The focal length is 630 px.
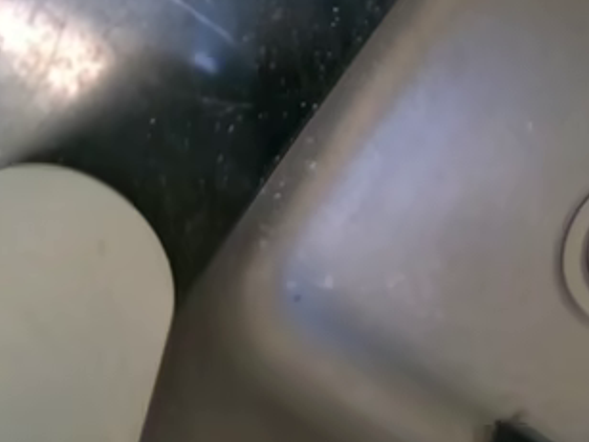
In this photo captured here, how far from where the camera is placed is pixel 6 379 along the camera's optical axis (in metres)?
0.079

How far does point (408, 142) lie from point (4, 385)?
9.6cm

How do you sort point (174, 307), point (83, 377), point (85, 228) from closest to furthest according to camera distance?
point (83, 377) < point (85, 228) < point (174, 307)

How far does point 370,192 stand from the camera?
0.147 metres

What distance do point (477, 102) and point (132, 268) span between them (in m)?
0.081

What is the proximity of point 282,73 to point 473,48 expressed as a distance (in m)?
0.040

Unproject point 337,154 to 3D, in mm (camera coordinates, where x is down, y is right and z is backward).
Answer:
(-15, 9, -142)

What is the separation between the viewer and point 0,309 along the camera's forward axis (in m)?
0.086

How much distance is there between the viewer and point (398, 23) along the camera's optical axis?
0.128 m

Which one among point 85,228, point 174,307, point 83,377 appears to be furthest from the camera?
point 174,307

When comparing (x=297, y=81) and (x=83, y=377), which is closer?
(x=83, y=377)

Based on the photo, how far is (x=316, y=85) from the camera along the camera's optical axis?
133mm

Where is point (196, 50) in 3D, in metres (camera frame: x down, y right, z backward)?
(-0.036, -0.021, -0.130)

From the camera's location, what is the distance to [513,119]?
137mm

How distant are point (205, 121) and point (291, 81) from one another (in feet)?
0.068

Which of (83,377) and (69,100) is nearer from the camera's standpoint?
(83,377)

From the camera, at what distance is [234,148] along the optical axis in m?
0.139

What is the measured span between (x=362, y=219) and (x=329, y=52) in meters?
0.041

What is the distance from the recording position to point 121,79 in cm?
13.4

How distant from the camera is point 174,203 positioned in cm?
14.5

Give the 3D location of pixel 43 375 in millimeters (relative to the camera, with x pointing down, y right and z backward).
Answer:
(22, -35, -85)
